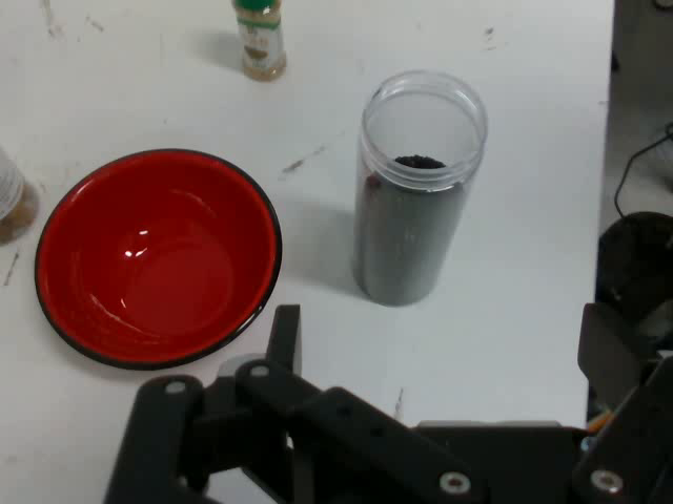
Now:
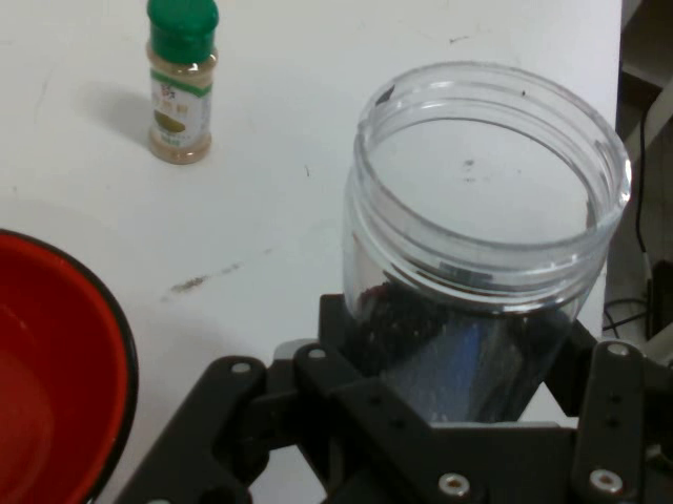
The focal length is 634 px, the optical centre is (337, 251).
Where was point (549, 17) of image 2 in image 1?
out of view
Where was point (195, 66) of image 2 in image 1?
[267, 9]
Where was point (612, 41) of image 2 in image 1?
out of view
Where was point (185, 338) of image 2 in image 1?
[299, 202]
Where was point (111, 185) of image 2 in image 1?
[226, 106]
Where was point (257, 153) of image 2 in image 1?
[321, 60]
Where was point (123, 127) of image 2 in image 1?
[222, 61]
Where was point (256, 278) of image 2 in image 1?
[337, 154]
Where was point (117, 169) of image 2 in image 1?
[226, 93]
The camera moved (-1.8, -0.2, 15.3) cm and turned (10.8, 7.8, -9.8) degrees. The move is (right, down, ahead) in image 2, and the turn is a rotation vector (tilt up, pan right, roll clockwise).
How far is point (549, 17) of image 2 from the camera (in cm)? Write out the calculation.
Match in image 1: out of view, so can't triangulate
Depth by eye ≈ 59.2 cm
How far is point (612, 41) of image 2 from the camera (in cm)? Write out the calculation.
Match in image 1: out of view, so can't triangulate
Depth by eye ≈ 59.1 cm
